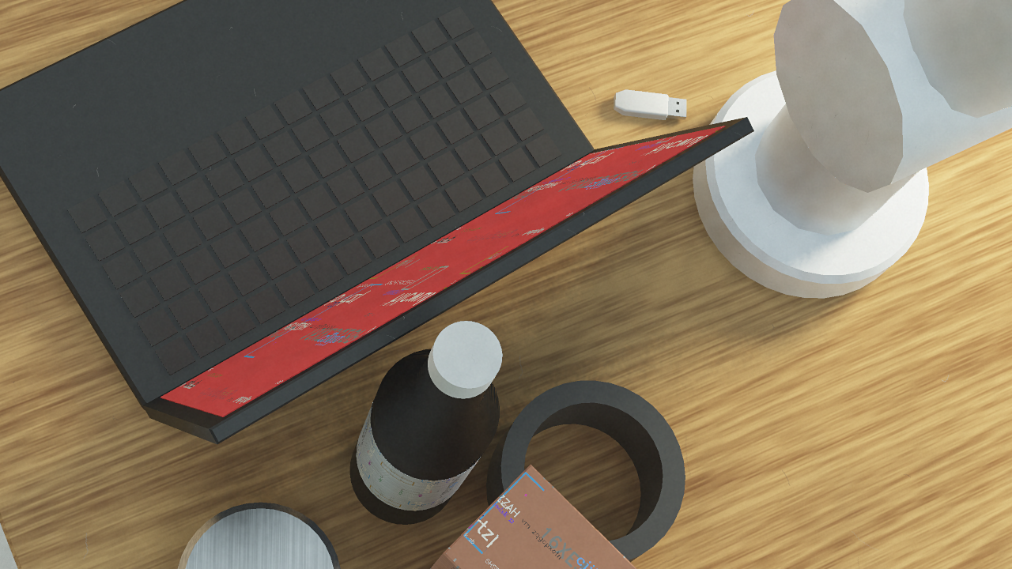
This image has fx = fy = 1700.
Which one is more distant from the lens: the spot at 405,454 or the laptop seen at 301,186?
The laptop seen at 301,186
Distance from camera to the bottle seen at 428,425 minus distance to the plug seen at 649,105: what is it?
-25.6 cm
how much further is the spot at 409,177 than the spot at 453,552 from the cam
25.7 cm
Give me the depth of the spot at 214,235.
95.2 cm
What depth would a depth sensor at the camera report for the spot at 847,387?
100.4 cm
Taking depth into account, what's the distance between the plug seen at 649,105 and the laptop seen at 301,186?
21.9 cm
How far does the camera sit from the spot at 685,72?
105.3 cm
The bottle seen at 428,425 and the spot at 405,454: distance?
3.0 cm
